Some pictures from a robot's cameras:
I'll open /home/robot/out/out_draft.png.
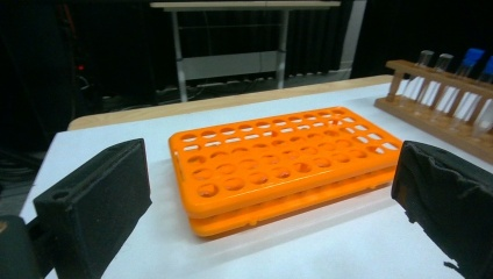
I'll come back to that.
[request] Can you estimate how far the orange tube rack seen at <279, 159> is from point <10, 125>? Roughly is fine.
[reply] 1.40 metres
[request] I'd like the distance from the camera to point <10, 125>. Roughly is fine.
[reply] 1.12 metres
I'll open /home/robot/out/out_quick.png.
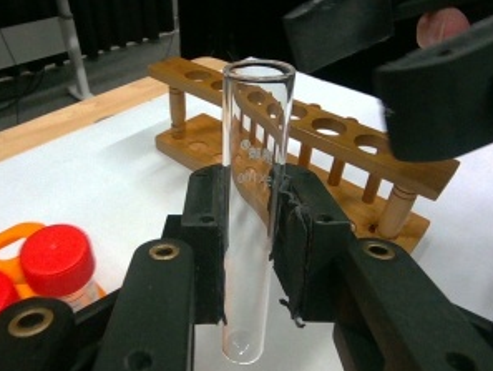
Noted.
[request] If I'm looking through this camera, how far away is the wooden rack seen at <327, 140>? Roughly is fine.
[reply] 0.23 metres
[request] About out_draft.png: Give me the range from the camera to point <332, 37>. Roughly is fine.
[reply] 2.49 metres
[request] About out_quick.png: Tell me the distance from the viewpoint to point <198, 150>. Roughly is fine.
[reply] 0.33 metres
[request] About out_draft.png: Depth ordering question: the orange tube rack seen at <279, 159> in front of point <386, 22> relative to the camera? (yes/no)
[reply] Yes
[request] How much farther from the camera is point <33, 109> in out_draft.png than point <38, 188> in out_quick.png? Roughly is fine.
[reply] 0.86 metres
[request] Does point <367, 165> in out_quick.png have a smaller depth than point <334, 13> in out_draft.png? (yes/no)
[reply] Yes
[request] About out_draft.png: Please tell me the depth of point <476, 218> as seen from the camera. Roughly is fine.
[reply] 0.06 metres
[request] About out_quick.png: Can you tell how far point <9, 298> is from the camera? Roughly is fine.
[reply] 0.09 metres
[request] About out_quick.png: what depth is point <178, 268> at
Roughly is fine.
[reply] 0.06 metres
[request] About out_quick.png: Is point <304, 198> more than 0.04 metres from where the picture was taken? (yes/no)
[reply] Yes
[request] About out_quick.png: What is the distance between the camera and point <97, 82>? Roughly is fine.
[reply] 1.89 metres
